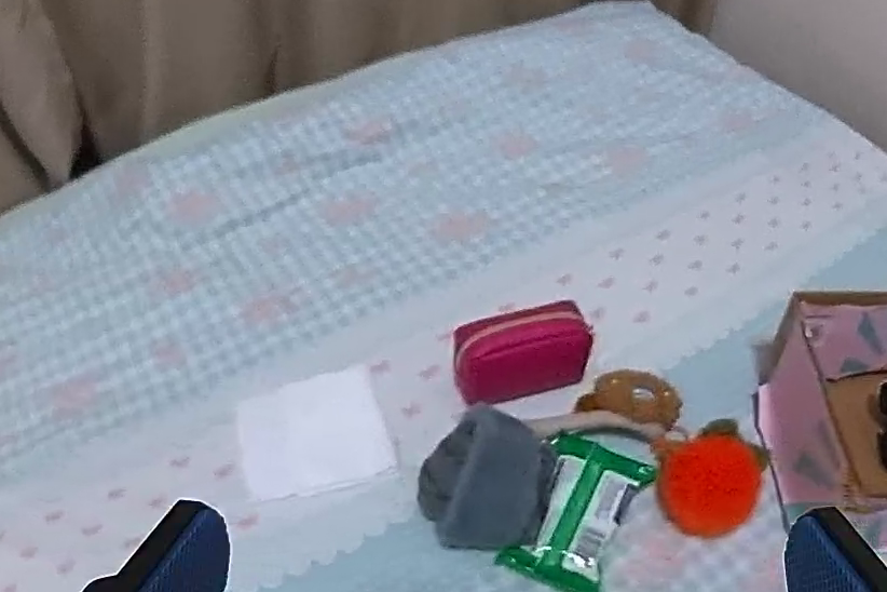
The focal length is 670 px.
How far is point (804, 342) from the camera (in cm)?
45.0
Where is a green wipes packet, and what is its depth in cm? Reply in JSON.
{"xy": [577, 511], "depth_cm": 43.3}
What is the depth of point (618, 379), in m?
0.50
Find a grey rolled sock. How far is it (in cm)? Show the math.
Position in the image: (481, 479)
Opposite edges: (460, 550), (510, 416)
Span in pixels = √((510 - 460)² + (550 - 416)²) = 143 px
Real span ≈ 9.5 cm
Distance from the camera = focal length × real span / span in pixels = 670 × 9.5 / 143 = 44.5 cm
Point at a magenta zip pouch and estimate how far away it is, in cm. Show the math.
Position in the image: (522, 350)
Opposite edges: (453, 371), (593, 336)
Span in pixels = √((593 - 453)² + (371 - 336)²) = 144 px
Real span ≈ 10.9 cm
Distance from the camera = focal length × real span / span in pixels = 670 × 10.9 / 144 = 50.7 cm
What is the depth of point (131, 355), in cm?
52.7
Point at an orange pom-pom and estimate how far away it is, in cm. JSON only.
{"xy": [710, 483], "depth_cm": 43.7}
